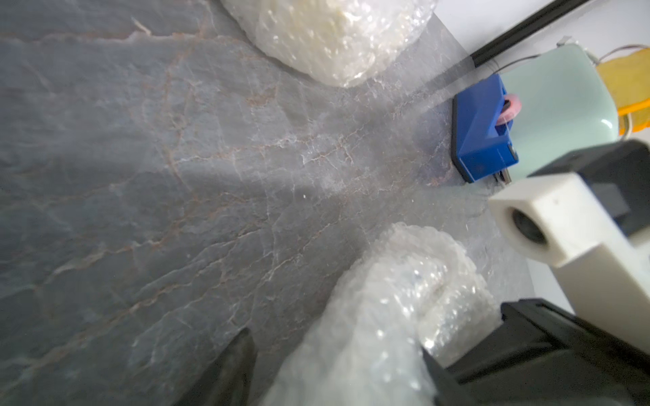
How far are pixel column 179, row 383 and pixel column 351, row 123 from each other (inches)? Tell me briefly. Somewhere around 7.0 inches.
Give the depth of pixel column 179, row 383 relative to the camera. (Unit: inches) Tell me briefly. Estimated at 3.4 inches.
i need the depth for pixel column 225, row 186
(Unit: inches) Answer in a sentence. It's roughly 4.4 inches from the lens.
How far does pixel column 528, row 187 lie from the point of view of this shot (inches)? Tell me briefly. Maybe 3.8 inches.
Report the depth value at pixel column 351, row 123. (Unit: inches) Tell me briefly. Maybe 7.4 inches.
What distance separates pixel column 63, row 303 from the camera (inches)? Tell me briefly. About 2.8 inches from the camera.
For this photo, is pixel column 253, row 151 or pixel column 505, row 115 closer to the camera? Tell me briefly. Going with pixel column 253, row 151.
I want to know how far pixel column 505, row 115 is from pixel column 528, row 187. (Unit: inches) Tell me briefly. Just about 11.9 inches.
